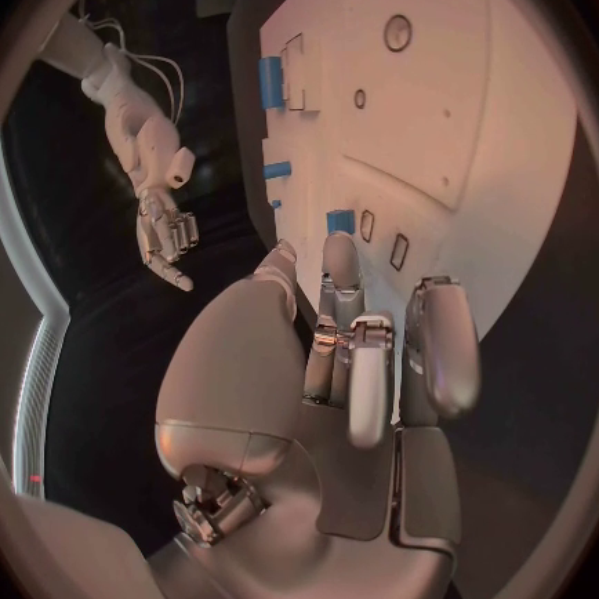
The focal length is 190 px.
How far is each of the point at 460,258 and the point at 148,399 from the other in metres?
0.847

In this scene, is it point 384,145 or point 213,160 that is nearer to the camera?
point 384,145

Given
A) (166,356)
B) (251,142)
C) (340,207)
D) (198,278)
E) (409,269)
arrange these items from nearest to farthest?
(409,269)
(340,207)
(251,142)
(166,356)
(198,278)

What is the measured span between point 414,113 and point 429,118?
0.035 ft

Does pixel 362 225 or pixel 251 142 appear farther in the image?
pixel 251 142

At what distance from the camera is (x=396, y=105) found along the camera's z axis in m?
0.090

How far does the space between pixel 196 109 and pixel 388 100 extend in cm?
106.6

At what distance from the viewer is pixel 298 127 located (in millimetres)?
199

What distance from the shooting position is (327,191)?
191 mm

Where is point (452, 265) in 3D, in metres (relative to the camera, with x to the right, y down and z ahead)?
(0.100, -0.017, 0.100)

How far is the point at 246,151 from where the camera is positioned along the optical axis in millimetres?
400

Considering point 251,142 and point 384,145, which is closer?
point 384,145

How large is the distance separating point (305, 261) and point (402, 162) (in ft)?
0.642

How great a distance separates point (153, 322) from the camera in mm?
696

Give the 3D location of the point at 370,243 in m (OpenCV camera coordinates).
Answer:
(0.062, -0.039, 0.157)

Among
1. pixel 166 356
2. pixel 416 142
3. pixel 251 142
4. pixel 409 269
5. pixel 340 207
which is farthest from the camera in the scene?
pixel 166 356

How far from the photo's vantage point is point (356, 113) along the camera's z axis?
0.391 ft

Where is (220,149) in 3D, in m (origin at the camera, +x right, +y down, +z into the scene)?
(-0.431, -0.653, 0.858)

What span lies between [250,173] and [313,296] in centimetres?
30.7

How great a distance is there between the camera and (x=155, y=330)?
67.8 cm

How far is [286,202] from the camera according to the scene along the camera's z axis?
291 mm

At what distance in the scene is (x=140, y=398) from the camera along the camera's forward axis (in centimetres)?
52.4

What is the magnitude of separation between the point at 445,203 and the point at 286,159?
22.7 cm
